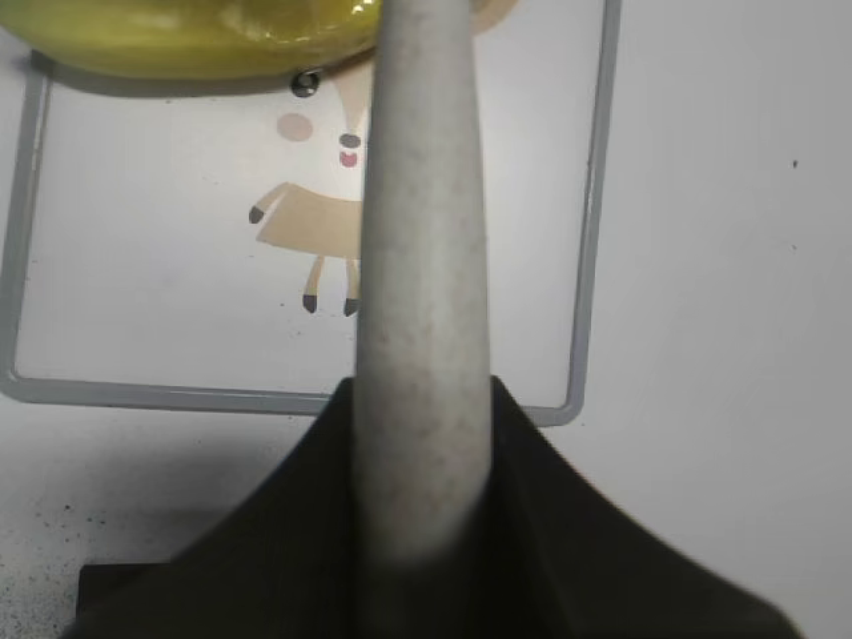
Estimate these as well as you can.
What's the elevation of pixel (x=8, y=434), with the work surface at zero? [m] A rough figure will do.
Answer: 0.00 metres
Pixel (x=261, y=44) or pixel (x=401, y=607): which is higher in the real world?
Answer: pixel (x=401, y=607)
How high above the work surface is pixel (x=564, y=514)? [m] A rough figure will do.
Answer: 0.19 metres
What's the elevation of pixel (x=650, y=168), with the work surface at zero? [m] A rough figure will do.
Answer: 0.00 metres
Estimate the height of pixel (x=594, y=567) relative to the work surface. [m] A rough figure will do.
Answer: 0.20 metres
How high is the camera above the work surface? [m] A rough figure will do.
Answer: 0.26 metres
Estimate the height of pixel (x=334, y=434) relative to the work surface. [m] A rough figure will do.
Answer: 0.16 metres
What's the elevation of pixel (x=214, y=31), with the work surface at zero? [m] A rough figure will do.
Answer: 0.03 metres
